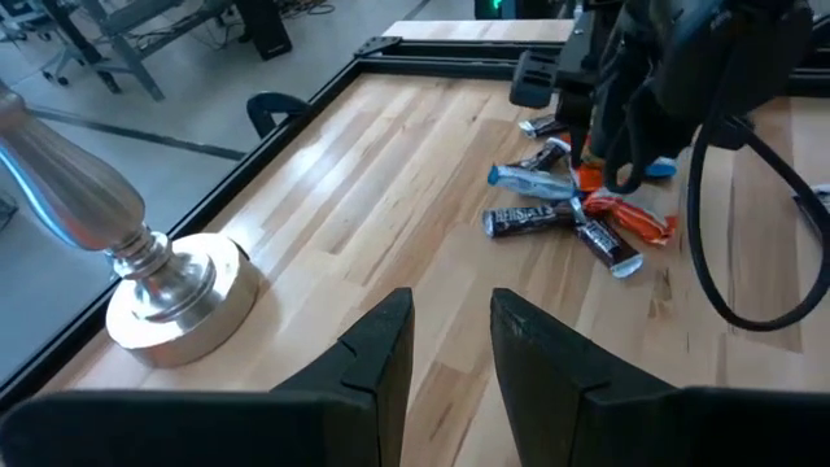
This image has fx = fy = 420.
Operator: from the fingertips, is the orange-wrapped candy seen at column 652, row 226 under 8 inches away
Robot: Nope.
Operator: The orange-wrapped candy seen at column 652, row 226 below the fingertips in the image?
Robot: Nope.
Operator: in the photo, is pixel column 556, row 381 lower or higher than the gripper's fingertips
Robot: Lower.
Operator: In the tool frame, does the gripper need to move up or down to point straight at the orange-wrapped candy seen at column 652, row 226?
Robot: Down.
